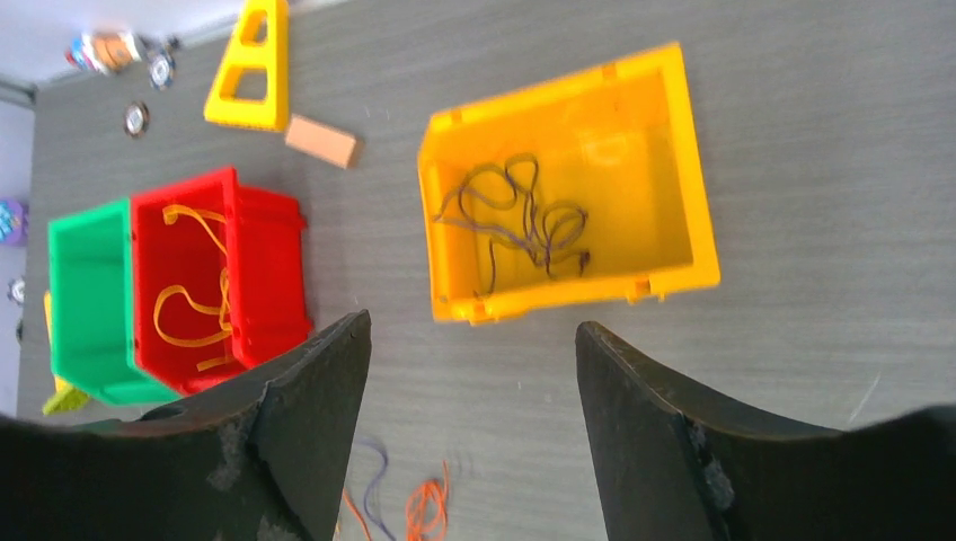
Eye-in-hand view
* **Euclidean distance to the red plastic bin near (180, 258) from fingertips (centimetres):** 38.3
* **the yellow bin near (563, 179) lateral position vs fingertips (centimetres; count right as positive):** 5.9
